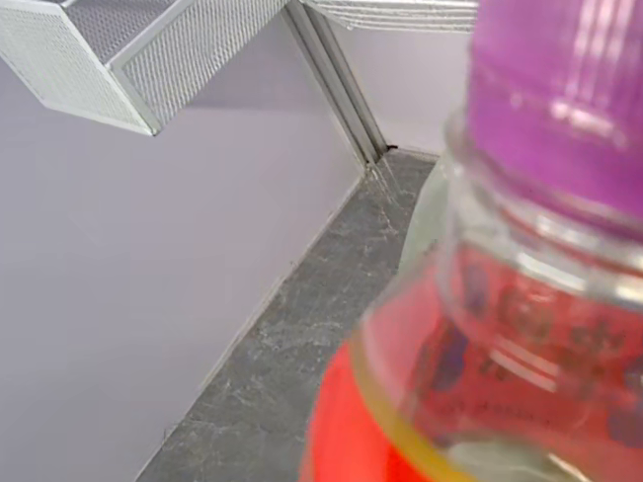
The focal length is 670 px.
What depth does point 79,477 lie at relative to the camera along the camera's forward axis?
28.53 inches

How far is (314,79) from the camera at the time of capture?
0.872 m

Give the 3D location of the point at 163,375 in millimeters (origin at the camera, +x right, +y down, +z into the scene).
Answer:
(-151, 134, 771)

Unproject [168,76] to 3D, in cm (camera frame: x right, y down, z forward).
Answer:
(-10.2, -11.3, 55.4)

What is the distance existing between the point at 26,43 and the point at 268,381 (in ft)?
1.165

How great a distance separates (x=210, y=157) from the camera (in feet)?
2.586

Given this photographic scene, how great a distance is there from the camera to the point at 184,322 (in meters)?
0.781

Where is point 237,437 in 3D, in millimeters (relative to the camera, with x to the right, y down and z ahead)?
(-74, 185, 714)

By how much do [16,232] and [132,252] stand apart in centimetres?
10.3

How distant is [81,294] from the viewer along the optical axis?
707mm

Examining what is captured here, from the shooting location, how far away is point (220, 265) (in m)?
0.807

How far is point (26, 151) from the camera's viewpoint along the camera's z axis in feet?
2.175

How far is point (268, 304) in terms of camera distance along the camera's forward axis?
82.0 cm

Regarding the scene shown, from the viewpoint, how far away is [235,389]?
0.758m
